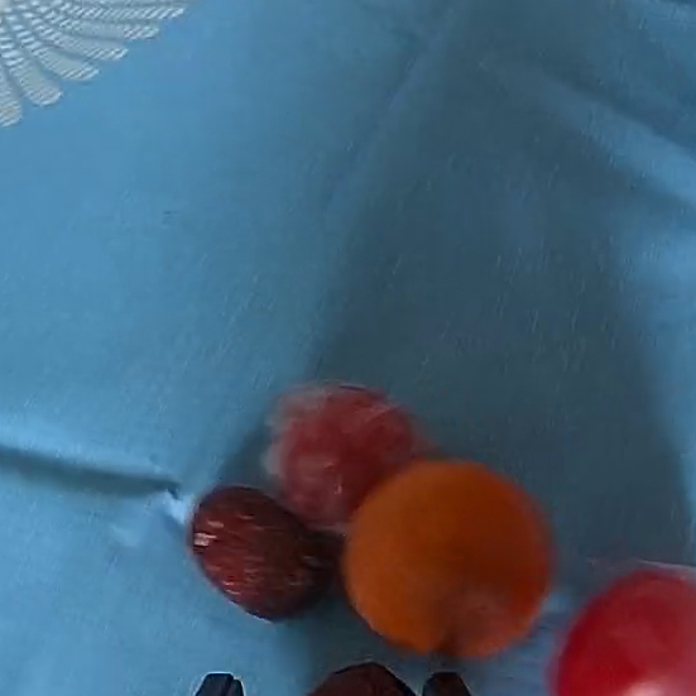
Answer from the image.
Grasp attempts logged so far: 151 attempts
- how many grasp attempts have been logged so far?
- 151 grasp attempts have been logged so far.
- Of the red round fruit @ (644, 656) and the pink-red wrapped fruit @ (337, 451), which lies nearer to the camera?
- the red round fruit
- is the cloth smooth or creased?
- creased in places
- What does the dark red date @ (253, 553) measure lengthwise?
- about 31 mm
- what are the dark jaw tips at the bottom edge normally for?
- gripping and picking up objects
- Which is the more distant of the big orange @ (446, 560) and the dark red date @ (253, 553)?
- the dark red date
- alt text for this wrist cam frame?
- Several round, fruit-like items sit close together on a blue cloth, seen from above.
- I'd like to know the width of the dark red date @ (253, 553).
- about 21 mm
